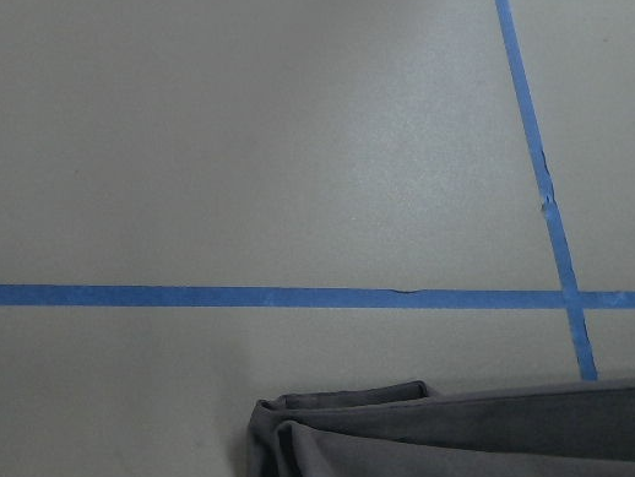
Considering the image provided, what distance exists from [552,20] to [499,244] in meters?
0.182

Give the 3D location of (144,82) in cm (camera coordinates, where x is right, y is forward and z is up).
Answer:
(-9.8, 31.8, 8.8)

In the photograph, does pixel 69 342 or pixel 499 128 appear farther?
pixel 499 128

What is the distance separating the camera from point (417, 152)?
0.333 m

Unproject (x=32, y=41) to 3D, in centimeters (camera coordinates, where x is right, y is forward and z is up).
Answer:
(-16.0, 31.5, 11.1)

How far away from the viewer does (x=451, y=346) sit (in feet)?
0.962

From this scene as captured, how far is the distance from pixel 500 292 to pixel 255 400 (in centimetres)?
14.2

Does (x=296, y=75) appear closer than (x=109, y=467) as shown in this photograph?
No

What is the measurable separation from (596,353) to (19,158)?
31.8 cm

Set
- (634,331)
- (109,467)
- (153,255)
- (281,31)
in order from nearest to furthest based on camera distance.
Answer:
(109,467) < (153,255) < (634,331) < (281,31)

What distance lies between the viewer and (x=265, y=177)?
12.18 inches

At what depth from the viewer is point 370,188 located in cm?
31.8

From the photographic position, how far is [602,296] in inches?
12.58

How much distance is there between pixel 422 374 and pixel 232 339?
9.5cm

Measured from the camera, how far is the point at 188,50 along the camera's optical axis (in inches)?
13.03

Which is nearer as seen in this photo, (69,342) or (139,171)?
(69,342)

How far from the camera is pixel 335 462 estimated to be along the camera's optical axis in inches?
10.17

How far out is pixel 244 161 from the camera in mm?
311

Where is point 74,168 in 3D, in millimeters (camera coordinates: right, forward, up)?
(-126, 292, 36)

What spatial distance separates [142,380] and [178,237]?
2.82 inches

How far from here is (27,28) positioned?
1.041 feet

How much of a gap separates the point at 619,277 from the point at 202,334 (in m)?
0.233

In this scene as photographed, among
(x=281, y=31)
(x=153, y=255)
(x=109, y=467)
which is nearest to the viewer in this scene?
(x=109, y=467)
